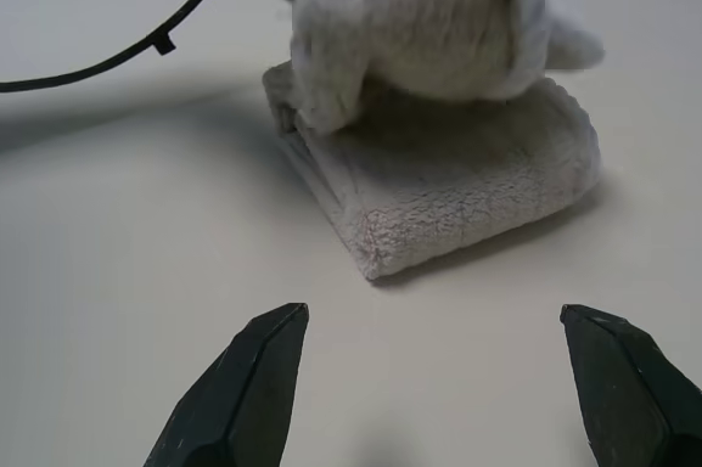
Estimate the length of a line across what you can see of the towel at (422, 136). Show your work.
Real size ~ 13.7 cm
Edge pixels: (306, 180), (558, 86)
Size in the image = sqrt((558 - 306)**2 + (180 - 86)**2) = 269 px
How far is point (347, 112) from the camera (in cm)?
21.9
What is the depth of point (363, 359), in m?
0.183
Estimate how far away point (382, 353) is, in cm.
18.4
